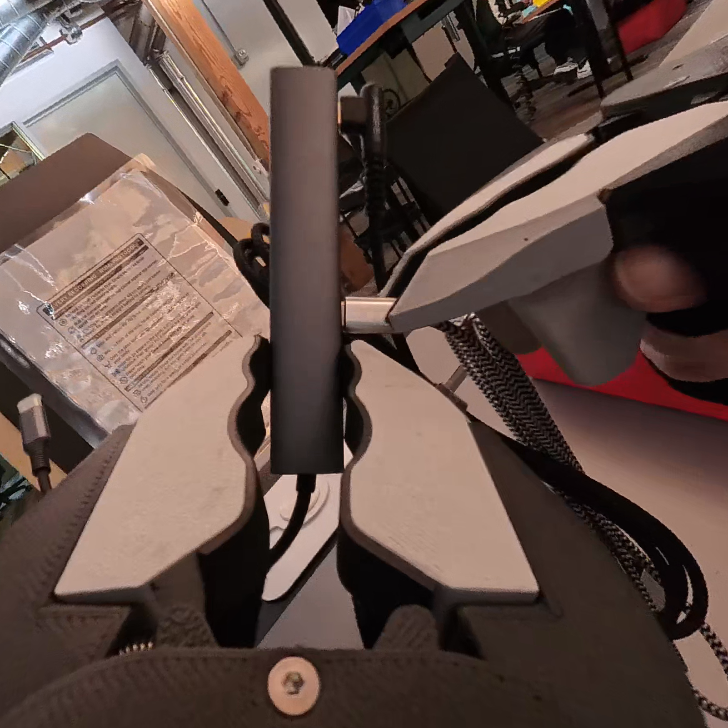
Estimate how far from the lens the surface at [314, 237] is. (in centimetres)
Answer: 12.8
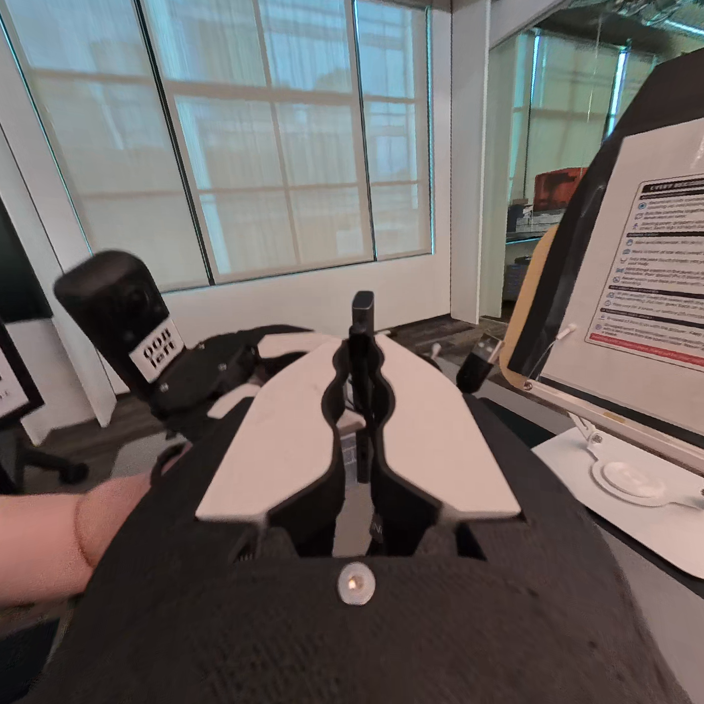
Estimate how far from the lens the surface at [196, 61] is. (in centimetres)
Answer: 233.0
